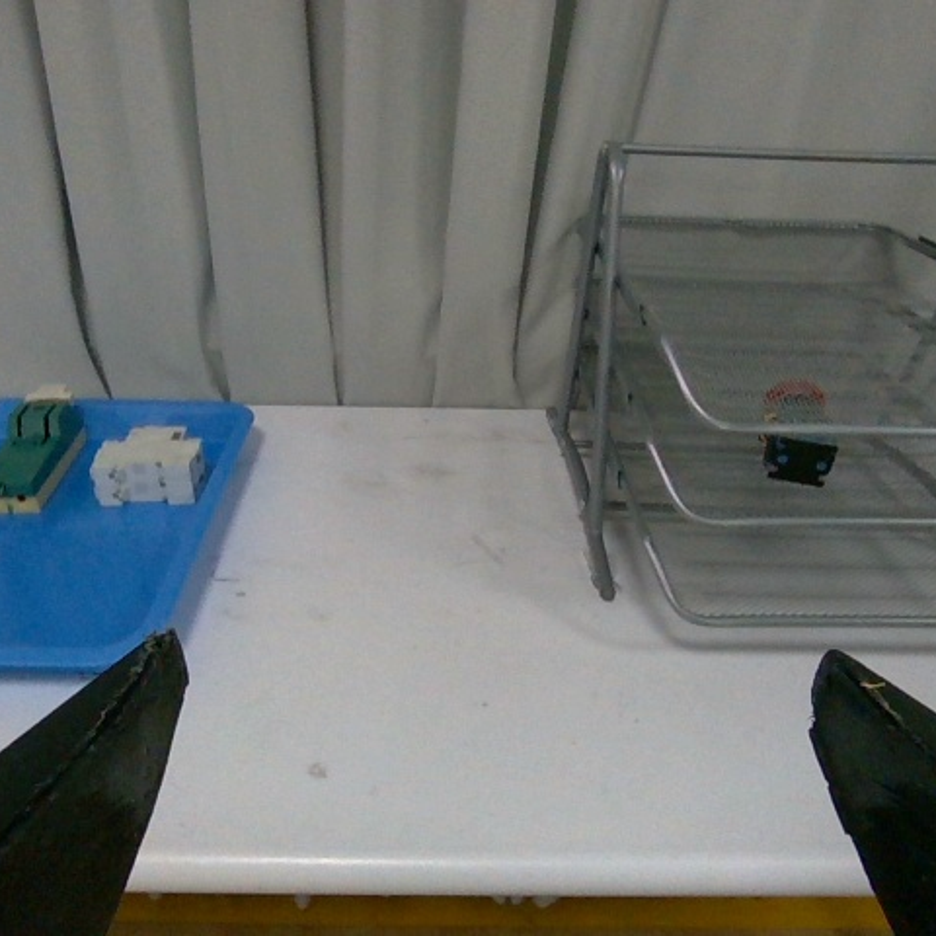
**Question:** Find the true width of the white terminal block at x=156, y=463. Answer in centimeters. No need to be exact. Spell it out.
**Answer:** Eight centimetres.

